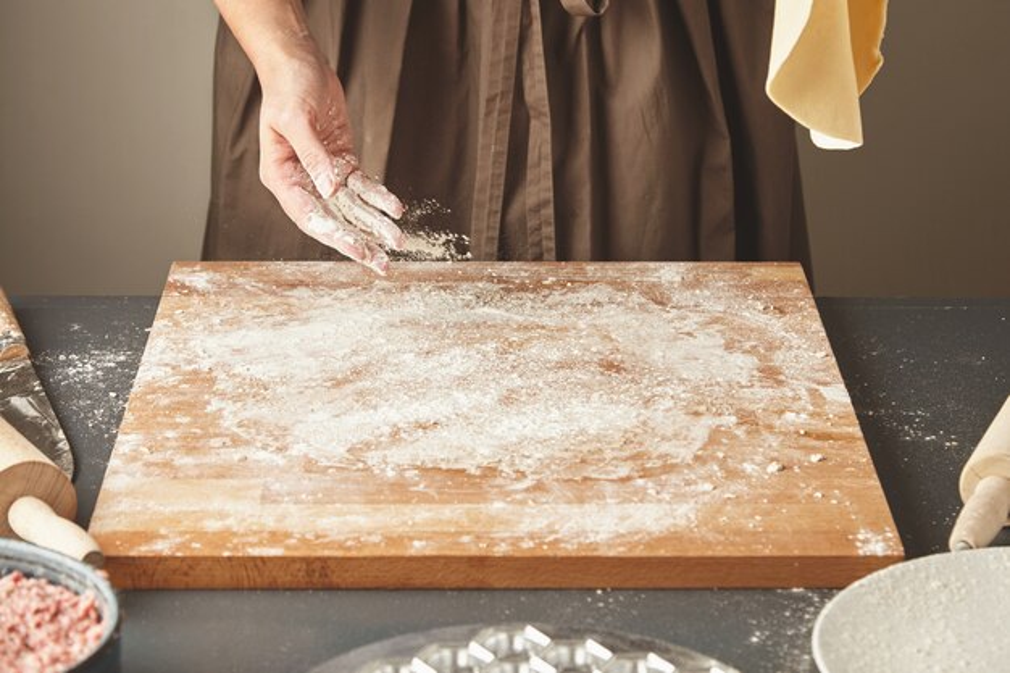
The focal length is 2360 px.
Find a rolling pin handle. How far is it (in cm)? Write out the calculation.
Pixel: (52, 531)
Edge pixels: (10, 507), (104, 560)
Apparent size = √((104 - 10)² + (560 - 507)²) = 108 px
Real size ≈ 6.8 cm
Distance = focal length · real size / apparent size = 2360 · 6.8 / 108 = 148.6 cm
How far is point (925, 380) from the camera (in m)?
1.795
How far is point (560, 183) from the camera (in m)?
2.102
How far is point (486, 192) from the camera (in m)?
2.065
